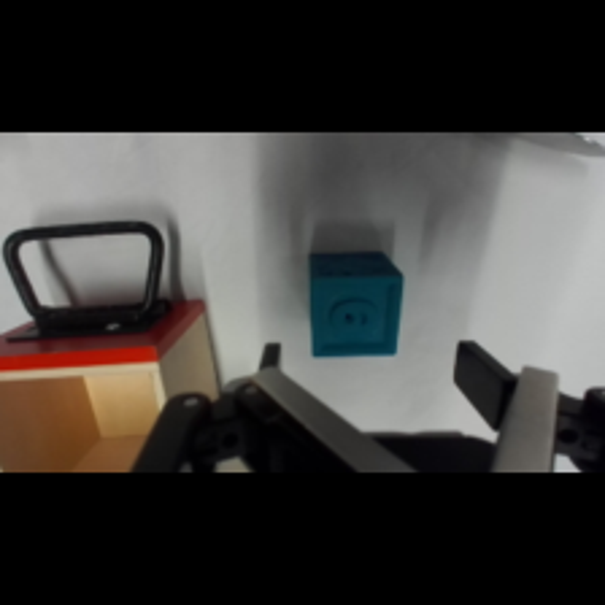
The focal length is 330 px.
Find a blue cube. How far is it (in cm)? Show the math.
Pixel: (355, 303)
Edges: (311, 303), (401, 303)
Size in pixels = 401 − 311 = 90 px
True size ≈ 5.2 cm
Distance = focal length × true size / size in pixels = 330 × 5.2 / 90 = 19.1 cm
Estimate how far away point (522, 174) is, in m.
0.210
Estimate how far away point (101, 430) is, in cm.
28.0
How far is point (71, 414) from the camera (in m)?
0.251
